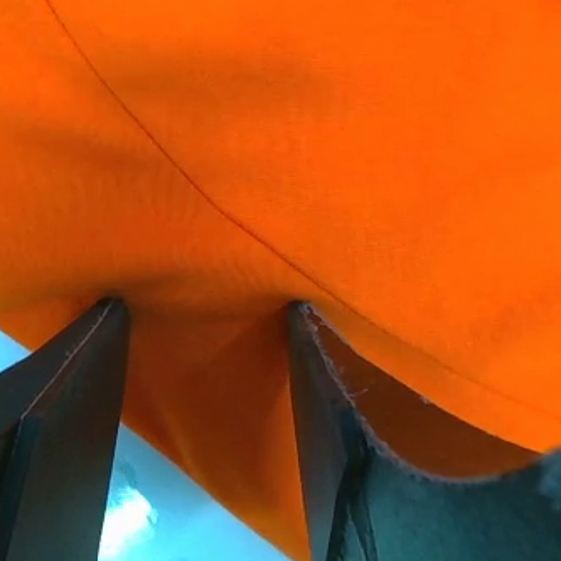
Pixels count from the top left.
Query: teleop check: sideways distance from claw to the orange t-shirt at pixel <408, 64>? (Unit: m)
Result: Right 0.047 meters
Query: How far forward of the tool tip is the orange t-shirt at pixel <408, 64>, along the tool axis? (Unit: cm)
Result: About 4.3 centimeters
